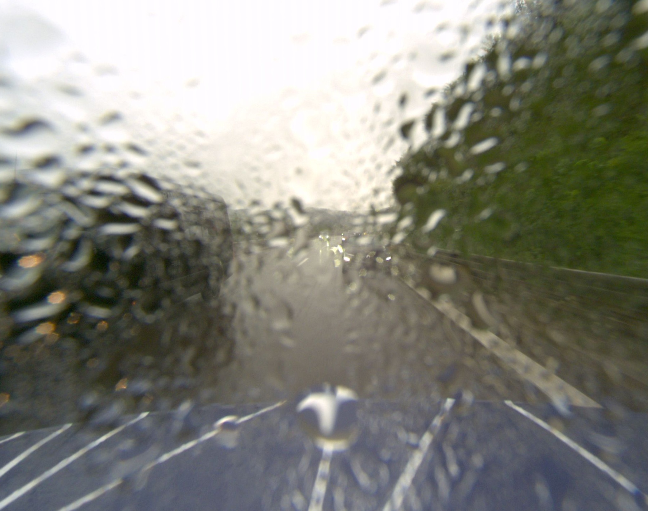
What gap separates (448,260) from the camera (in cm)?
996

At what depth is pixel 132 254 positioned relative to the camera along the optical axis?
4.80 metres

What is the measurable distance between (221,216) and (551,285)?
7.30 meters

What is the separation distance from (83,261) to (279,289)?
20.5ft

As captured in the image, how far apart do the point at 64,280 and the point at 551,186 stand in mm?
13099

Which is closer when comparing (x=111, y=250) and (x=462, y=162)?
(x=111, y=250)

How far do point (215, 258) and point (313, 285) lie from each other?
347 centimetres

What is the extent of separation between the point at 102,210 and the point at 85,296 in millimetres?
1109

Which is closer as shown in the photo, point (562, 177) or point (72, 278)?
point (72, 278)

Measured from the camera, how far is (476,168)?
16.7 metres

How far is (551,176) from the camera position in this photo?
8.98m

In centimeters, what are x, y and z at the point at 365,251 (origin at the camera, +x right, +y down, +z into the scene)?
(164, -18, 1256)

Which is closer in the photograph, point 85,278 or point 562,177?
point 85,278

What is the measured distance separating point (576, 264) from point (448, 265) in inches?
140

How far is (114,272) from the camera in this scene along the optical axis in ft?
15.0

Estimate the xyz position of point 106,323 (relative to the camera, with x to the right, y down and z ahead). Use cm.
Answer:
(-270, 84, 431)

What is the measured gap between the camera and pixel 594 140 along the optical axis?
364 inches

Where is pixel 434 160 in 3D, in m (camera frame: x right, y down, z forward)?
(14.44, -12.33, 40.95)

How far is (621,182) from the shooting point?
688 centimetres

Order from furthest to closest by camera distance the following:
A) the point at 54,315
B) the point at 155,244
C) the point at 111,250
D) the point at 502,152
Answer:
the point at 502,152 → the point at 155,244 → the point at 111,250 → the point at 54,315

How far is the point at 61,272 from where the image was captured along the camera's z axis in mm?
3674

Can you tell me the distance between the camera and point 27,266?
139 inches

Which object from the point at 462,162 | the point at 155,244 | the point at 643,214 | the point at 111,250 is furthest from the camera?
the point at 462,162
